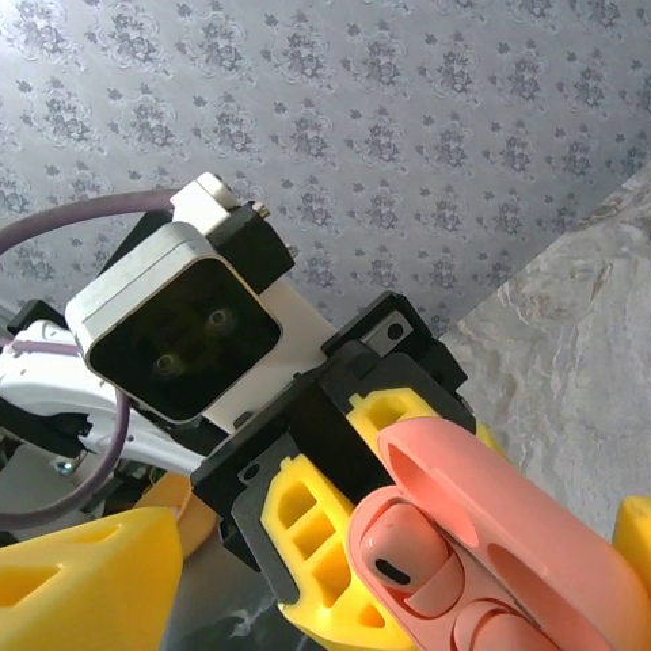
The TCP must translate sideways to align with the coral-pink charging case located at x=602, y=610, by 27 mm right.
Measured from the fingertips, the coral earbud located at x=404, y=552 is 5 mm away.
